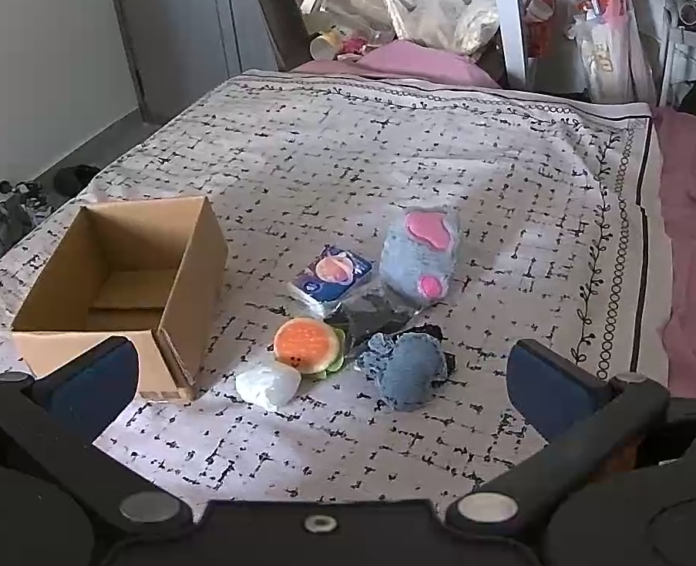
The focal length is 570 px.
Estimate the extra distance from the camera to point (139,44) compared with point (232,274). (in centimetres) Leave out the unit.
119.0
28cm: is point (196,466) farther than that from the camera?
yes
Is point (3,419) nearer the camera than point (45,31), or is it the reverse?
point (3,419)
